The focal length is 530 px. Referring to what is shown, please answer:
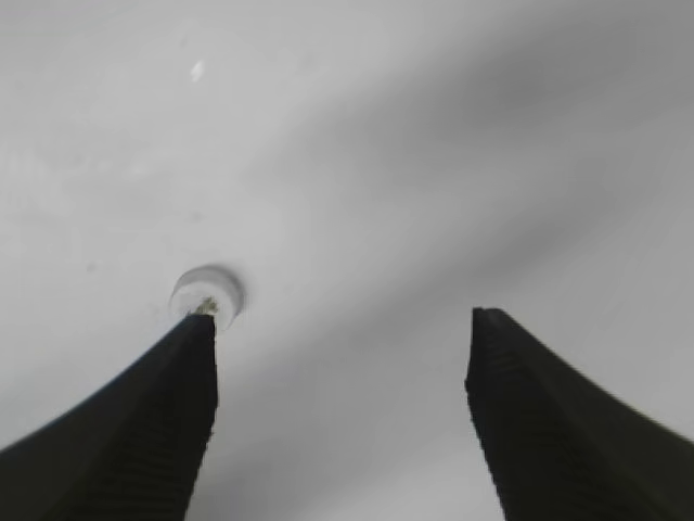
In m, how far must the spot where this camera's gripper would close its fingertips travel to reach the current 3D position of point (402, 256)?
0.10

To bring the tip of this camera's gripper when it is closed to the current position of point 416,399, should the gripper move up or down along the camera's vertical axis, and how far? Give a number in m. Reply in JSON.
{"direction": "down", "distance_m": 0.051}

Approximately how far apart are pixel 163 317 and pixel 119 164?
0.07m

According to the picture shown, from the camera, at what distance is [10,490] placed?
60mm

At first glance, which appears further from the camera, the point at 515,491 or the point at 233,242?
the point at 233,242

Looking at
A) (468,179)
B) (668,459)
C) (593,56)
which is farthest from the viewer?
(468,179)

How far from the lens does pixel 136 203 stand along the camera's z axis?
21.1cm

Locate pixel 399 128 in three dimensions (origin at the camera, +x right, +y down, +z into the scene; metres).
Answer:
(0.019, -0.041, 0.197)

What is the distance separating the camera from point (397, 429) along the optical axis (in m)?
0.26

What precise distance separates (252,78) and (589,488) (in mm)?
163

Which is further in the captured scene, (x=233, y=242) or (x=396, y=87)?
(x=233, y=242)

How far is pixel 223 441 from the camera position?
26.5 centimetres

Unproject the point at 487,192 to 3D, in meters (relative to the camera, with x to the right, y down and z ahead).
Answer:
(0.054, -0.019, 0.208)

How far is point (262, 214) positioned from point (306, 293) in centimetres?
4.1

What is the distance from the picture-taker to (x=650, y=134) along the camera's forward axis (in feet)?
0.65

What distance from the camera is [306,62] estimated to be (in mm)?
185

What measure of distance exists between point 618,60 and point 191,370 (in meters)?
0.17

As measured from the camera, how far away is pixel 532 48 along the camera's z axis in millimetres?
183

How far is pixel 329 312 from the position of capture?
233 millimetres

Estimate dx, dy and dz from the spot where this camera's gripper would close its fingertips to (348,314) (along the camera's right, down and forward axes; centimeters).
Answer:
(0.1, 0.7, 11.3)

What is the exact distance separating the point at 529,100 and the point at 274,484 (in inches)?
8.70

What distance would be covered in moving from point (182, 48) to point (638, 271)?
0.20 meters

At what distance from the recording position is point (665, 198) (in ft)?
0.69

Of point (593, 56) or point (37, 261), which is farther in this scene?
point (37, 261)

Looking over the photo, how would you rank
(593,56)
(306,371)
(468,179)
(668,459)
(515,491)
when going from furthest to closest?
(306,371), (468,179), (593,56), (515,491), (668,459)

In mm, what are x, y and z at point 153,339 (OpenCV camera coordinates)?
(-87, 44, 238)

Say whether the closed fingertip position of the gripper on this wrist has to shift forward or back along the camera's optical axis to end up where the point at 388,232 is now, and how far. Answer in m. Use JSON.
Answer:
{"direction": "forward", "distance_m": 0.095}
